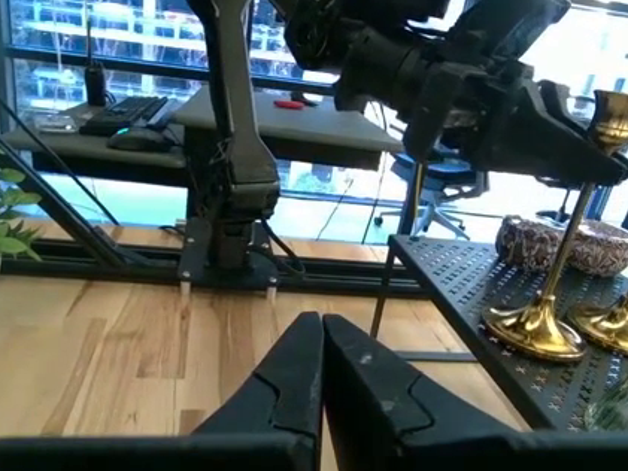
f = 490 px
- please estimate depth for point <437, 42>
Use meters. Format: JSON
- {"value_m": 0.344}
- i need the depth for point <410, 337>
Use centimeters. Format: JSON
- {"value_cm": 57.2}
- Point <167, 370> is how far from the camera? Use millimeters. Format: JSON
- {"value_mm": 444}
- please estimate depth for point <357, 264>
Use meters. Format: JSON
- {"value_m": 0.700}
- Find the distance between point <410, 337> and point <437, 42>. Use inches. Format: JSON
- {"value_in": 13.5}
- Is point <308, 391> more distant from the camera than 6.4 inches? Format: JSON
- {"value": false}
